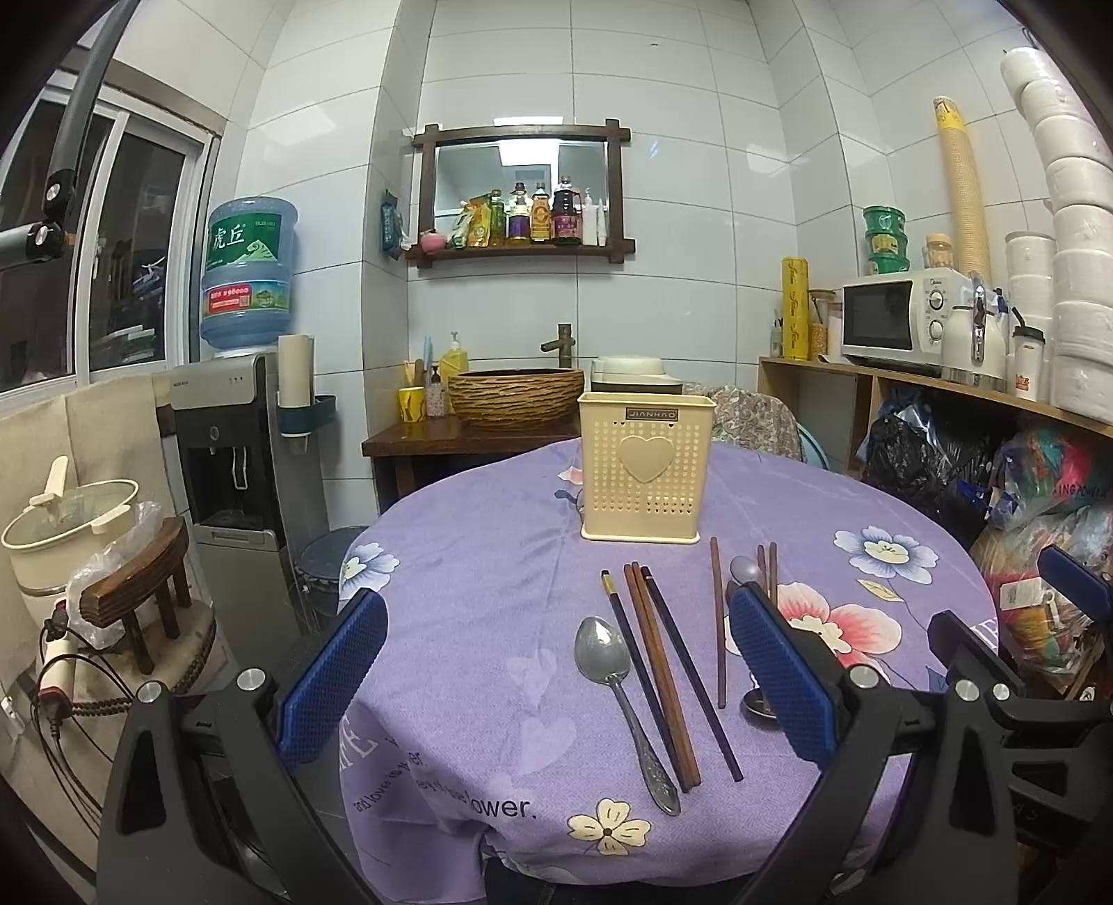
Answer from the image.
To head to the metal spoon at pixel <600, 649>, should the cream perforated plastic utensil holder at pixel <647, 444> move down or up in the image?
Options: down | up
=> down
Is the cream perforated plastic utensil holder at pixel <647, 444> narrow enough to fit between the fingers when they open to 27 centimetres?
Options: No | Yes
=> Yes
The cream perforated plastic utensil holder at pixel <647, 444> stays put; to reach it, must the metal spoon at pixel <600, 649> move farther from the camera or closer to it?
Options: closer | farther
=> farther
